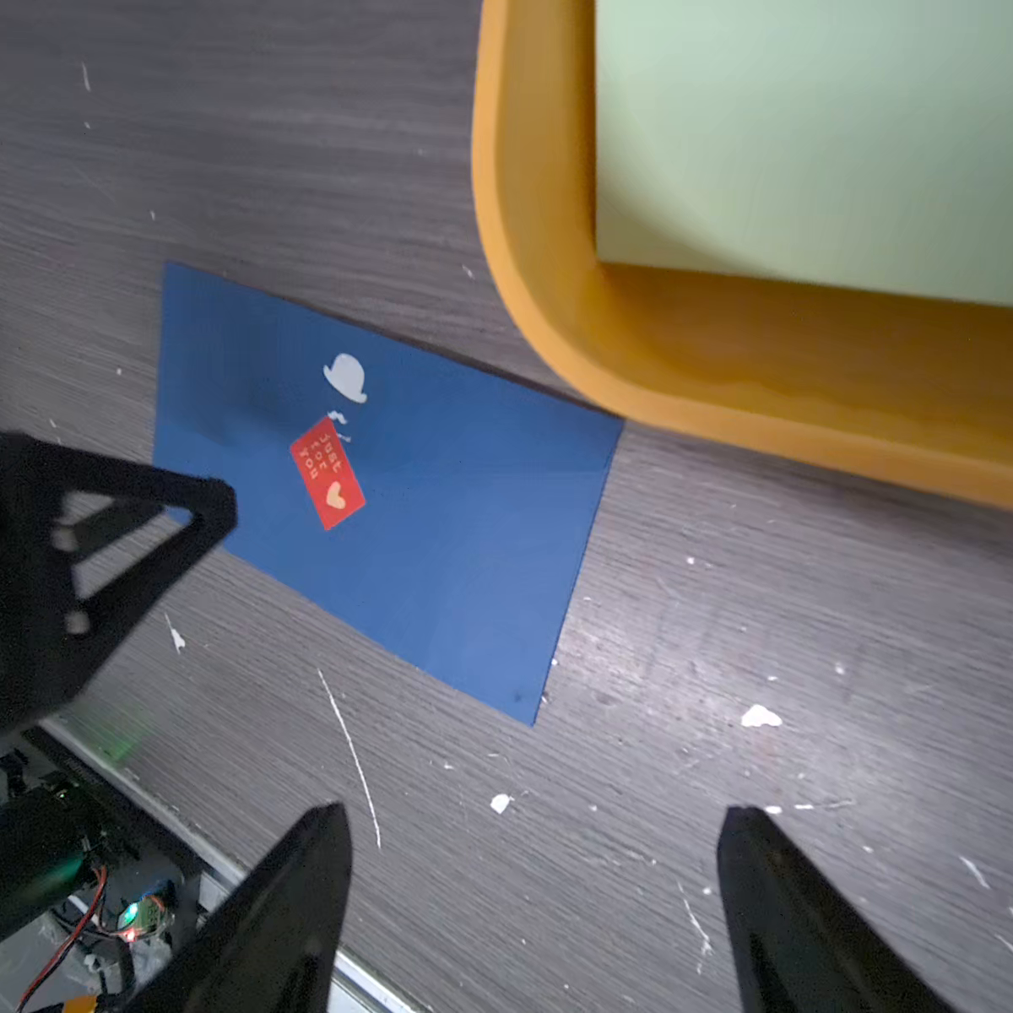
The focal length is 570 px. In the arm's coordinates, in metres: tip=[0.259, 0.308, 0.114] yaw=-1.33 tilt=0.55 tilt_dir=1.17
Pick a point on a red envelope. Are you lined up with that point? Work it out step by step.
Red envelope: at (317, 448)
Spot straight below the gripper: (690, 636)
Error right in the image ≈ -0.155 m
Error up in the image ≈ 0.052 m
Image right, in the arm's axes = (cos(yaw), sin(yaw)) = (cos(-1.33), sin(-1.33)) = (0.238, -0.971)
Image up, in the arm's axes = (-sin(yaw), cos(yaw)) = (0.971, 0.238)
Move = error right × image right + error up × image up = -0.155 × (0.238, -0.971) + 0.052 × (0.971, 0.238) = (0.014, 0.163) m
New position = tip + move = (0.259, 0.308) + (0.014, 0.163) = (0.273, 0.471) m
Length of the move = √(0.014² + 0.163²) = 0.164 m
Lined up (within 0.02 m)? 0.164 ≥ 0.02, so no
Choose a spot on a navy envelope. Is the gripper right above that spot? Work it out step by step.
Navy envelope: at (447, 567)
Spot straight below the gripper: (690, 636)
Error right in the image ≈ -0.093 m
Error up in the image ≈ 0.011 m
Image right, in the arm's axes = (cos(yaw), sin(yaw)) = (cos(-1.33), sin(-1.33)) = (0.238, -0.971)
Image up, in the arm's axes = (-sin(yaw), cos(yaw)) = (0.971, 0.238)
Move = error right × image right + error up × image up = -0.093 × (0.238, -0.971) + 0.011 × (0.971, 0.238) = (-0.011, 0.093) m
New position = tip + move = (0.259, 0.308) + (-0.011, 0.093) = (0.248, 0.401) m
Length of the move = √((-0.011)² + 0.093²) = 0.094 m
Lined up (within 0.02 m)? 0.094 ≥ 0.02, so no
